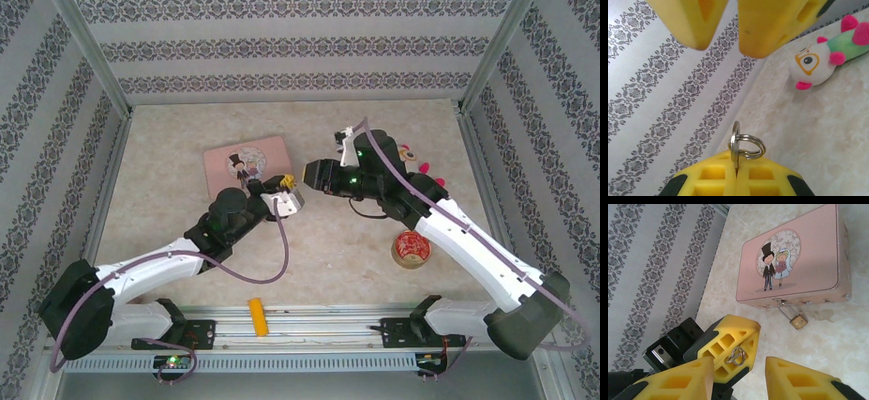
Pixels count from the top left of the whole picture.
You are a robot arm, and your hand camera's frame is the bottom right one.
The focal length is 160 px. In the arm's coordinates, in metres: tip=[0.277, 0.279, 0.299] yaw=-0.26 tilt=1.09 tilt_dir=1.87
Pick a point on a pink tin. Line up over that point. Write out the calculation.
Pink tin: at (803, 256)
Where the gripper would land: (854, 367)
Gap right in the picture ≈ -0.018 m
Gap up in the picture ≈ 0.199 m
Picture right, in the arm's axes = (cos(yaw), sin(yaw)) = (cos(-0.26), sin(-0.26)) = (0.966, -0.257)
Picture up, in the arm's axes = (-sin(yaw), cos(yaw)) = (0.257, 0.966)
Move = gap right · picture right + gap up · picture up = -0.018 · (0.966, -0.257) + 0.199 · (0.257, 0.966) = (0.034, 0.197) m
Target = tip + move = (0.277, 0.279) + (0.034, 0.197) = (0.311, 0.476) m
Length of the move = √(0.034² + 0.197²) = 0.200 m
Already lined up (within 0.02 m)? 0.200 ≥ 0.02, so no
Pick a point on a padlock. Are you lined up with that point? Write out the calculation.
Padlock: at (797, 321)
Where the gripper would land: (854, 367)
Gap right in the picture ≈ -0.081 m
Gap up in the picture ≈ 0.097 m
Picture right, in the arm's axes = (cos(yaw), sin(yaw)) = (cos(-0.26), sin(-0.26)) = (0.966, -0.257)
Picture up, in the arm's axes = (-sin(yaw), cos(yaw)) = (0.257, 0.966)
Move = gap right · picture right + gap up · picture up = -0.081 · (0.966, -0.257) + 0.097 · (0.257, 0.966) = (-0.053, 0.115) m
Target = tip + move = (0.277, 0.279) + (-0.053, 0.115) = (0.224, 0.394) m
Length of the move = √((-0.053)² + 0.115²) = 0.127 m
Lined up (within 0.02 m)? 0.127 ≥ 0.02, so no
